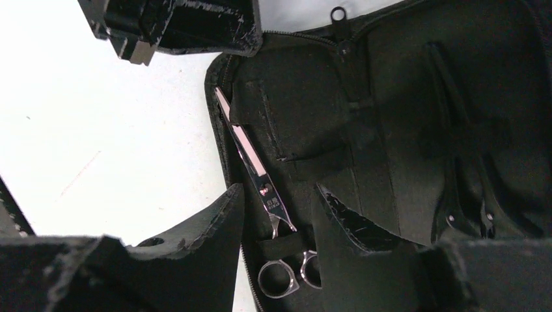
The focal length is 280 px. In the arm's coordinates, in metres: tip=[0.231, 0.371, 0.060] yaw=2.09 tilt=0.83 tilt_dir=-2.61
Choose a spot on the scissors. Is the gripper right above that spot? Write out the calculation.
Scissors: pixel (260, 175)
Going straight down, the gripper lands at: (278, 180)
Offset right in the picture ≈ -0.012 m
Offset up in the picture ≈ 0.003 m
Picture right, in the arm's axes = (cos(yaw), sin(yaw)) = (cos(2.09), sin(2.09)) = (-0.496, 0.868)
Picture up, in the arm's axes = (-sin(yaw), cos(yaw)) = (-0.868, -0.496)
Move = offset right × picture right + offset up × picture up = -0.012 × (-0.496, 0.868) + 0.003 × (-0.868, -0.496) = (0.003, -0.012) m
New position = tip + move = (0.231, 0.371) + (0.003, -0.012) = (0.234, 0.359) m
Distance to move = √(0.003² + (-0.012)²) = 0.012 m
Lined up (within 0.02 m)? 0.012 < 0.02, so yes
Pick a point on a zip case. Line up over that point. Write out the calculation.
Zip case: pixel (390, 130)
Going straight down, the gripper lands at: (278, 180)
Offset right in the picture ≈ 0.071 m
Offset up in the picture ≈ 0.033 m
Picture right, in the arm's axes = (cos(yaw), sin(yaw)) = (cos(2.09), sin(2.09)) = (-0.496, 0.868)
Picture up, in the arm's axes = (-sin(yaw), cos(yaw)) = (-0.868, -0.496)
Move = offset right × picture right + offset up × picture up = 0.071 × (-0.496, 0.868) + 0.033 × (-0.868, -0.496) = (-0.064, 0.045) m
New position = tip + move = (0.231, 0.371) + (-0.064, 0.045) = (0.167, 0.416) m
Distance to move = √((-0.064)² + 0.045²) = 0.078 m
Lined up before moving (within 0.02 m)? 0.078 ≥ 0.02, so no
